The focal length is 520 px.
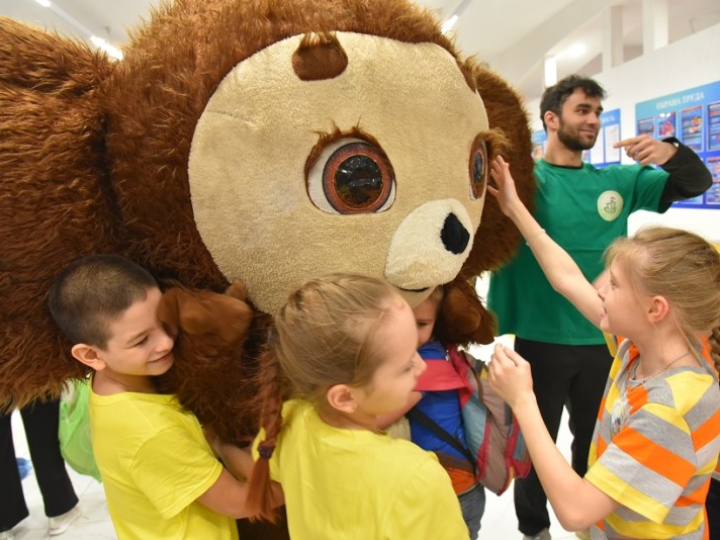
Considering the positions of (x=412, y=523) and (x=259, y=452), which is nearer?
(x=412, y=523)

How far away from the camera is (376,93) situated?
2.87 feet

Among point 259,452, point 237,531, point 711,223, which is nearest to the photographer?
point 259,452

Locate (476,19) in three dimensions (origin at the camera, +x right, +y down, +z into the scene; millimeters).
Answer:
(1356, -2906, 6056)

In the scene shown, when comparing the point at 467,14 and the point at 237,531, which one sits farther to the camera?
the point at 467,14

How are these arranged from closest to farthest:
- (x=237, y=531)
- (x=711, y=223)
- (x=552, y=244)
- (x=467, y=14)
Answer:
(x=237, y=531), (x=552, y=244), (x=711, y=223), (x=467, y=14)

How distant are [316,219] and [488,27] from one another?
646 cm

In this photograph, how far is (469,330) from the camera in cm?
108

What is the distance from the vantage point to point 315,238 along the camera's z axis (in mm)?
884

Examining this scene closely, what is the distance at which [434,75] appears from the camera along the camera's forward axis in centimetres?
94

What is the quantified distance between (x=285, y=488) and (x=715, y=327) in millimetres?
791

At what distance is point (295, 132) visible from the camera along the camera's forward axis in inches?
33.7

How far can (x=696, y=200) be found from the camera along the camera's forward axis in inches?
127

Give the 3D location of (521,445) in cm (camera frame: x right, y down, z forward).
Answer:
(31, 34, 100)

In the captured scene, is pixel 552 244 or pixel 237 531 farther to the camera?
pixel 552 244

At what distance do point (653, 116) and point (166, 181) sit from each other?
12.1ft

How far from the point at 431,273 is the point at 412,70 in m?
0.36

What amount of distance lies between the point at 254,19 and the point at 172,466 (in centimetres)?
77

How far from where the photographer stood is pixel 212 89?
89 centimetres

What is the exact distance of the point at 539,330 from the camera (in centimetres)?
170

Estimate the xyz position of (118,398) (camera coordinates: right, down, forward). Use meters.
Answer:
(-0.42, 0.22, 0.90)

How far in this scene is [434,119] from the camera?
93cm

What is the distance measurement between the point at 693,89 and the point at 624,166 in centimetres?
195
